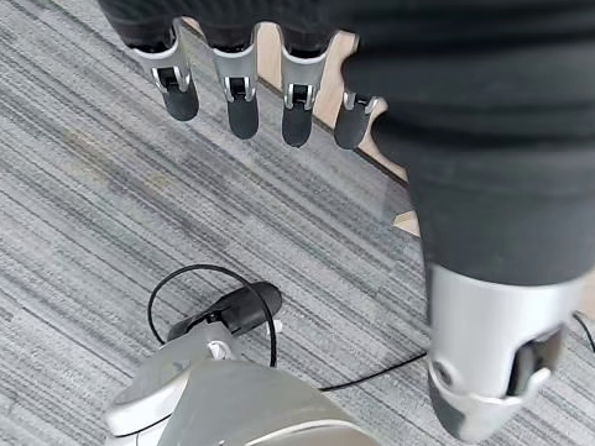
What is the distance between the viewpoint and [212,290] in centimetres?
59.7

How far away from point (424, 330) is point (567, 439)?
0.315 meters

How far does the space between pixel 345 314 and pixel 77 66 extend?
1.908 ft

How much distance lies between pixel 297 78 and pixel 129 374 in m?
0.553

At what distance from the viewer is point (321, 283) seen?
630 mm

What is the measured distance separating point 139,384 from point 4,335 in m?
0.326

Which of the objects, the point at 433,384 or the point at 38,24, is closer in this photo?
the point at 433,384

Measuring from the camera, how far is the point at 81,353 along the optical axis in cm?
55.1

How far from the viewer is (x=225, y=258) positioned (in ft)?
1.989

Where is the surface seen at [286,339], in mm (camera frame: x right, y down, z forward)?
(-18, 185, 610)

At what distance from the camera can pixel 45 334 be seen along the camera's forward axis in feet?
1.787

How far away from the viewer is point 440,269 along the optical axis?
0.066 m

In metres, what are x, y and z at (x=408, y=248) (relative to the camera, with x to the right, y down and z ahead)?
(0.185, 0.044, 0.664)

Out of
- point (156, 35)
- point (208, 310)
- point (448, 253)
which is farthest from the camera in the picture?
point (208, 310)

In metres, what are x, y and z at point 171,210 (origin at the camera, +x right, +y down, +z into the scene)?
(-0.200, -0.020, 0.599)

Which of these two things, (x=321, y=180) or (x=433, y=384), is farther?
(x=321, y=180)

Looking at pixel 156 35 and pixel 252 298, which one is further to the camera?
pixel 252 298

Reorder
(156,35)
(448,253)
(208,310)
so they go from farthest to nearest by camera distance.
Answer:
1. (208,310)
2. (156,35)
3. (448,253)

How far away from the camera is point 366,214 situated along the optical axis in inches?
25.87

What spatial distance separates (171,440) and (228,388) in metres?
0.038

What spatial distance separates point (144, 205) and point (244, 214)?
0.516ft

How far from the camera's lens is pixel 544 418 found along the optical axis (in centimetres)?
68.1

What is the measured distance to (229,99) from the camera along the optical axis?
0.589 ft
